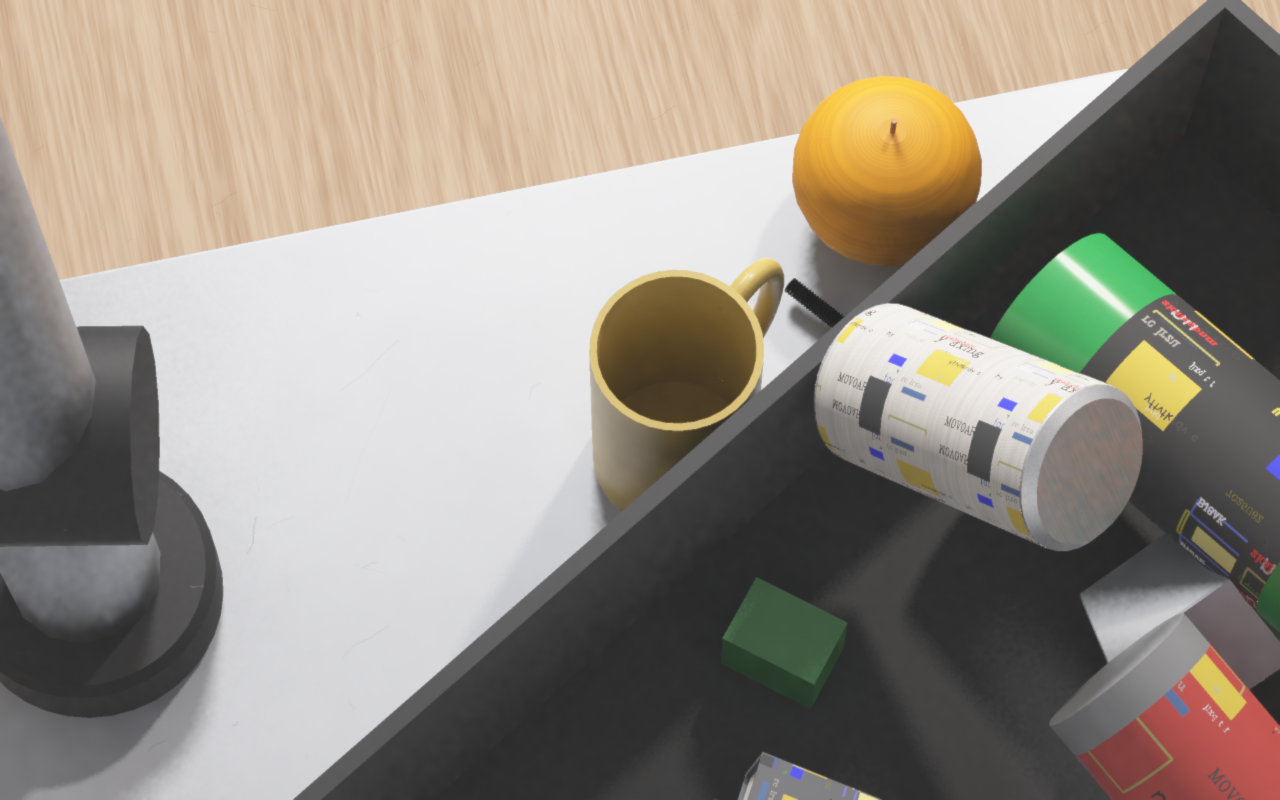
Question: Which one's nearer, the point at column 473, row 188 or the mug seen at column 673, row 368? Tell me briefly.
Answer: The mug seen at column 673, row 368 is closer.

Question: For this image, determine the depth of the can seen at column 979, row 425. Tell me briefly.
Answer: I'd estimate 4.3 feet.

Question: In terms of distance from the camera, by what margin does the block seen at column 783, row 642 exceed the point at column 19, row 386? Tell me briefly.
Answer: Around 0.8 feet, I think.

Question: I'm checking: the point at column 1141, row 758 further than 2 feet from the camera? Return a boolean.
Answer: true

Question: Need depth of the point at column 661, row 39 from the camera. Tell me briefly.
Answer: 7.7 feet, roughly.

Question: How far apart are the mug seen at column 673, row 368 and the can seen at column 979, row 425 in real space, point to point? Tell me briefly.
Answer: Somewhere around 0.7 feet.

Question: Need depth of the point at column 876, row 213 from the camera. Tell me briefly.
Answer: 4.9 feet, roughly.

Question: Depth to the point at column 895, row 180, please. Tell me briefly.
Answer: Estimated at 4.9 feet.

